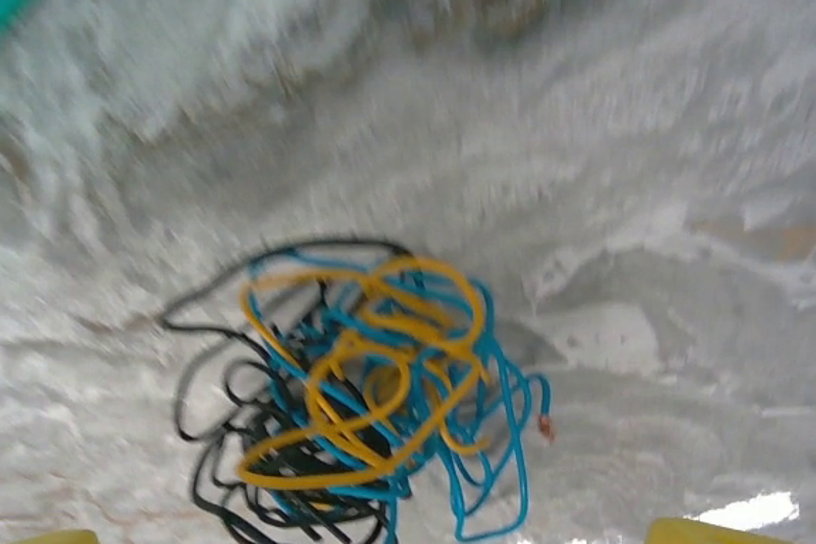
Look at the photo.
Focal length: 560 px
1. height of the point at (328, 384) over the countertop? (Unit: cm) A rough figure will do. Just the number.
2
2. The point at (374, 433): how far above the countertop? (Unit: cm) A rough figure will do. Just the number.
2
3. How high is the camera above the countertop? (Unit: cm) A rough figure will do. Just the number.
16
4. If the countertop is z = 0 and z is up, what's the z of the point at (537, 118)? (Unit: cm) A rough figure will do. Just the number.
0
